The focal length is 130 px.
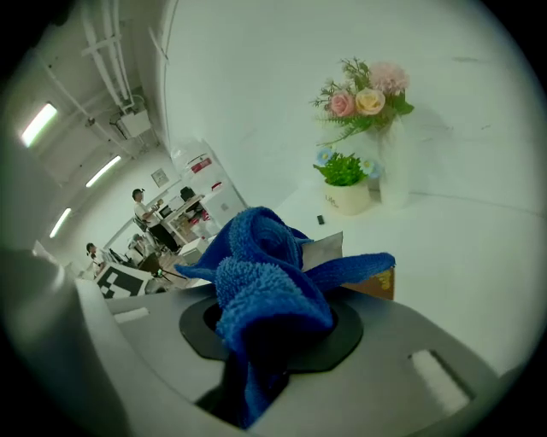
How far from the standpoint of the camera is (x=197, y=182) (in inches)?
36.98

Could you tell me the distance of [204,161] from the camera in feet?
2.986

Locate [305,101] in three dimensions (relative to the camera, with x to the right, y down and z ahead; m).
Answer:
(0.088, -0.313, 0.293)

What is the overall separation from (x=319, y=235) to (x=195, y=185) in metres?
1.055

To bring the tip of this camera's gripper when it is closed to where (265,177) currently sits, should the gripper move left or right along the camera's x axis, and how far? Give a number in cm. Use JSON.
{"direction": "left", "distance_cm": 4.2}

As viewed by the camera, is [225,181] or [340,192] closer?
[340,192]

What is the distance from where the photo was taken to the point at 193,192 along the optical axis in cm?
363.3

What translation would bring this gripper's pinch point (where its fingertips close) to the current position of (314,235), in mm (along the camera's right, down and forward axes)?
(102, 3, 186)

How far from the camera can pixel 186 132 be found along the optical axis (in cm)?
109.3

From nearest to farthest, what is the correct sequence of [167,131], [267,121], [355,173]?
[355,173] → [267,121] → [167,131]

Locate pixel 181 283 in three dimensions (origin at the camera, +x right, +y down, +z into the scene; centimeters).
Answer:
(-138.7, 107.3, 152.6)

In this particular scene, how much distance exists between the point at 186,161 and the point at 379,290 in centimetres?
118.9

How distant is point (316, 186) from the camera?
1.524 feet

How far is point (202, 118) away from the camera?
0.712 metres

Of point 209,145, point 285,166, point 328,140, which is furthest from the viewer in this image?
point 209,145

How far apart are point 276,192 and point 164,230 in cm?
296.8

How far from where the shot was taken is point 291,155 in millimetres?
461

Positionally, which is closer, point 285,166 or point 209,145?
point 285,166

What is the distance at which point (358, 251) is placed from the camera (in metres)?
0.211

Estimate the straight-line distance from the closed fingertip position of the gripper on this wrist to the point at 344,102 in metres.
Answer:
0.235

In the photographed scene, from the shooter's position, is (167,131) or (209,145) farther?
(167,131)

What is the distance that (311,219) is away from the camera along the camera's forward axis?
1.133ft

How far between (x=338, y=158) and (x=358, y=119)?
107 mm

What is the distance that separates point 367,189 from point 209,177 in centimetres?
104.7

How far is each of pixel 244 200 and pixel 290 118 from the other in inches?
30.95

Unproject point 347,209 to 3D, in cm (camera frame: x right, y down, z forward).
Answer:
(17.7, -0.6, 28.8)
